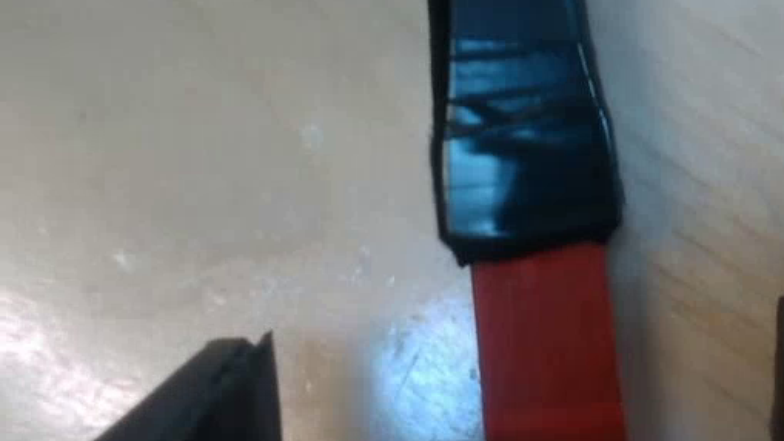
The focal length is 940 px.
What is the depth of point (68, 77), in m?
0.152
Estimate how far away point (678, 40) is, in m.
0.152
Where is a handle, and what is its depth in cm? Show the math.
Pixel: (521, 147)
Edge pixels: (431, 25), (584, 7)
Size in the image = √((584 - 431)² + (25 - 7)²) = 154 px
Physical size ≈ 2.1 cm
Depth = focal length · physical size / size in the image = 940 · 2.1 / 154 = 12.8 cm
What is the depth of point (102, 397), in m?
0.145
